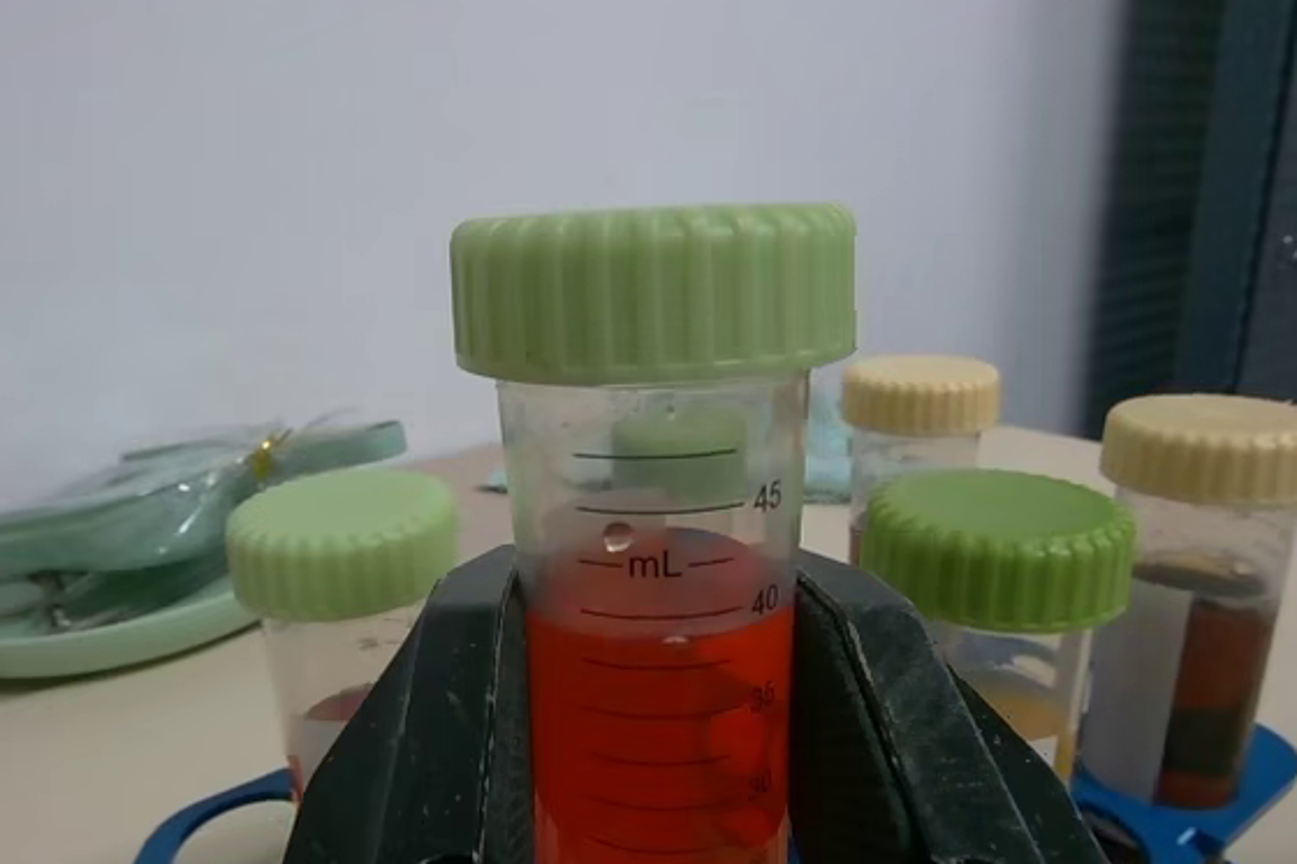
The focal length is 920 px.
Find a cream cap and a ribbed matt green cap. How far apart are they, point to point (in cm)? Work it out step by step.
Cream cap: pixel (1228, 450), depth ≈ 15.7 cm
Ribbed matt green cap: pixel (339, 543), depth ≈ 13.6 cm
Offset in the image plane ≈ 15.0 cm
Depth offset = 15.7 - 13.6 = 2.1 cm
Straight-line distance = √(offset in the image plane² + depth offset²) = √(15.0² + 2.1²) = 15.1 cm
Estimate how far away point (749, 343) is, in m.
0.067
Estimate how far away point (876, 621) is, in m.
0.075
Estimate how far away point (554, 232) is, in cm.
6.7
